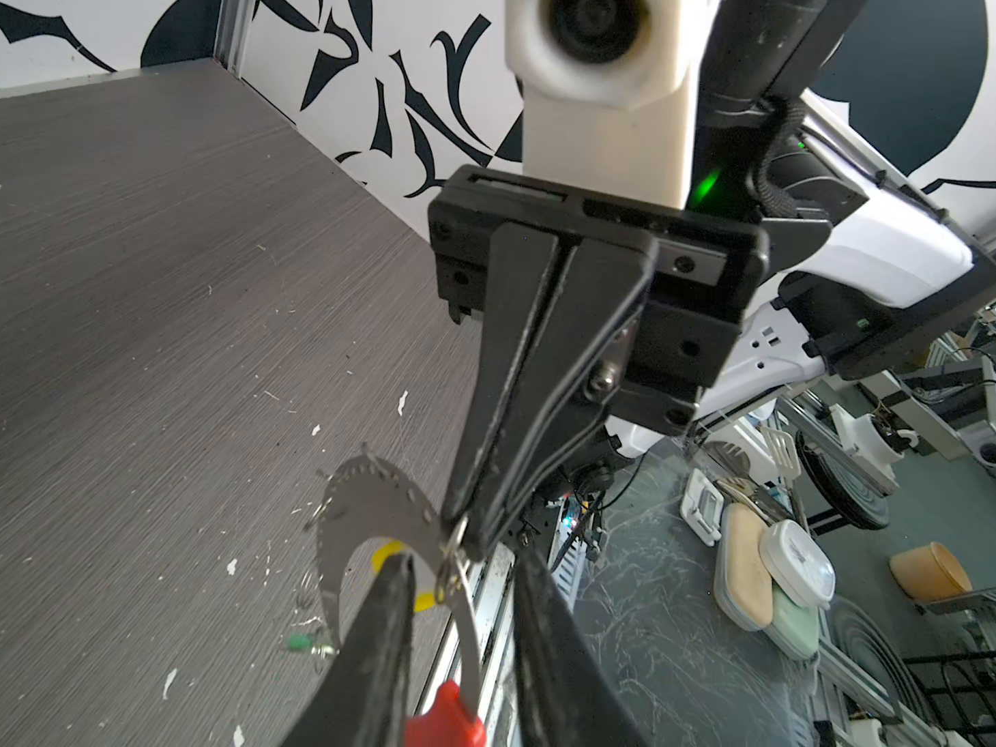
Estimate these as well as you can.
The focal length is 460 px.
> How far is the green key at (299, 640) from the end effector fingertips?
I estimate 360 millimetres.
